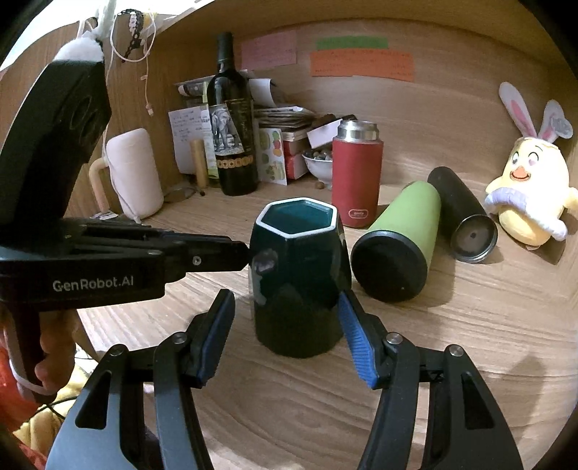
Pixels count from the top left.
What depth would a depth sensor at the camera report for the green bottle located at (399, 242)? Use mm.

About 141 mm

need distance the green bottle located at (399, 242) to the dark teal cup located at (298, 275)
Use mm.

About 82 mm

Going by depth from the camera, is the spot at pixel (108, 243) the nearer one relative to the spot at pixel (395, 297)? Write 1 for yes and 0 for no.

1

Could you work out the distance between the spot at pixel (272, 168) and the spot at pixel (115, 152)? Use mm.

About 288 mm

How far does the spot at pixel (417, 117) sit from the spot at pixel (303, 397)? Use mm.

About 454 mm

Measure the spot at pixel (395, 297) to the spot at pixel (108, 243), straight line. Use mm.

About 196 mm

